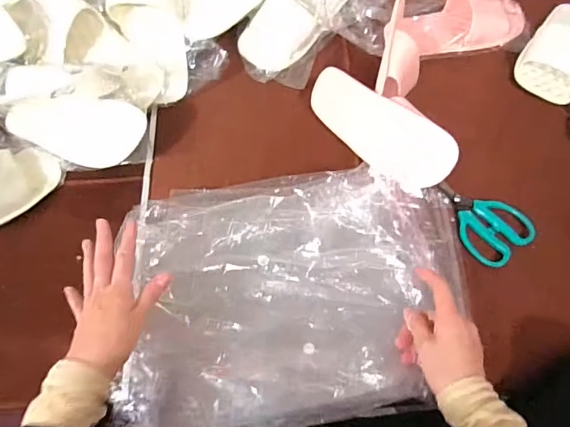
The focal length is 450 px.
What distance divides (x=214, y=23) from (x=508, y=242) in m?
0.554

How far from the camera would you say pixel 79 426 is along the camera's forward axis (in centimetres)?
38.7

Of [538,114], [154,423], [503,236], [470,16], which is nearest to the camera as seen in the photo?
[154,423]

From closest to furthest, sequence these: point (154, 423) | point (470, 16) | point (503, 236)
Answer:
point (154, 423) < point (503, 236) < point (470, 16)

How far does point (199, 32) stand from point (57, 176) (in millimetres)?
312

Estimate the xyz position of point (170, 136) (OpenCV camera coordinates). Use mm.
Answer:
(-174, -118, 688)

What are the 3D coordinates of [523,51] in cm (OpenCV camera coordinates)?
(39.1, -26.5, 71.8)

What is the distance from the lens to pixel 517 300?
0.548 metres

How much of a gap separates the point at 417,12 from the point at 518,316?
0.537 metres

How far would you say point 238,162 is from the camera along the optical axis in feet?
2.237

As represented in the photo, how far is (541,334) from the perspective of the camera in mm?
530

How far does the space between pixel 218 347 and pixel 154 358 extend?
74mm

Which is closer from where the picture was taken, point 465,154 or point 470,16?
point 465,154

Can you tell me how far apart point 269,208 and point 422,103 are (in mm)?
298

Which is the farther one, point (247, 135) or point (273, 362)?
point (247, 135)

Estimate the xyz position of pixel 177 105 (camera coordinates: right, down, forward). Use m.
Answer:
(-0.167, -0.169, 0.703)

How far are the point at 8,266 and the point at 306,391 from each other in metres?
0.423

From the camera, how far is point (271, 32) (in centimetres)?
71.7

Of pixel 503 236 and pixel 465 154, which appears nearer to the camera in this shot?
pixel 503 236

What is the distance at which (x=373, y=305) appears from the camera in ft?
1.711

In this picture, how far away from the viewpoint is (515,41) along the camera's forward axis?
2.393ft

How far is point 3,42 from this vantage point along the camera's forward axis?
0.709 meters

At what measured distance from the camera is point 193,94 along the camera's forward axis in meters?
0.710
